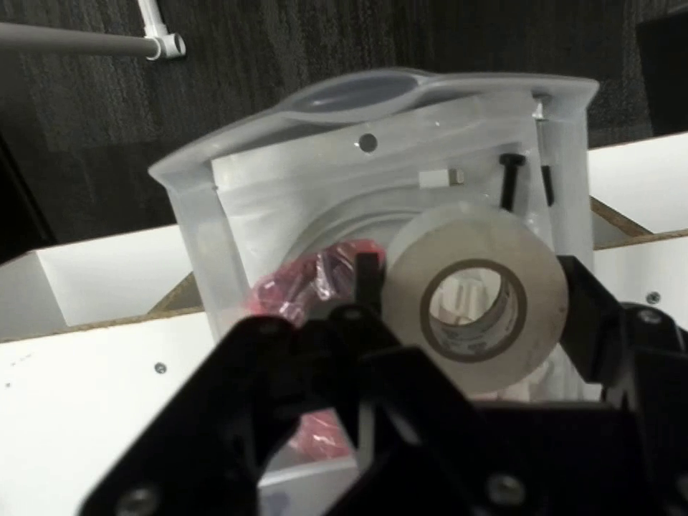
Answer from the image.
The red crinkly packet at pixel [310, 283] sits 23.5 cm from the camera.
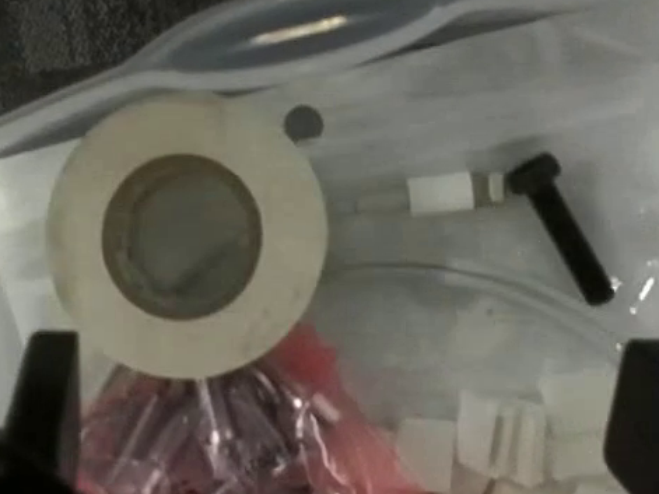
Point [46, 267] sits 21.1 cm from the camera.
